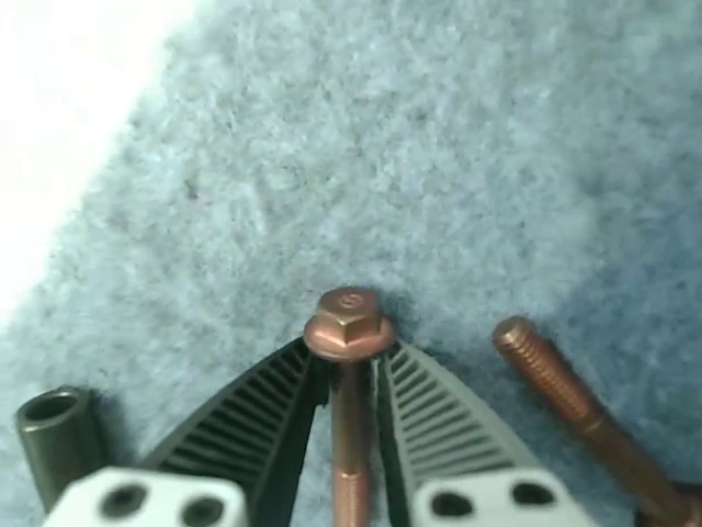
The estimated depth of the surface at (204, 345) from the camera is 13 centimeters.
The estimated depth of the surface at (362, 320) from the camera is 11 centimeters.
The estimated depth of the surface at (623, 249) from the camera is 11 centimeters.
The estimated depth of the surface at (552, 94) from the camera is 10 centimeters.
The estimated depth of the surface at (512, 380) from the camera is 12 centimeters.
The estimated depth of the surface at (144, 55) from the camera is 10 centimeters.
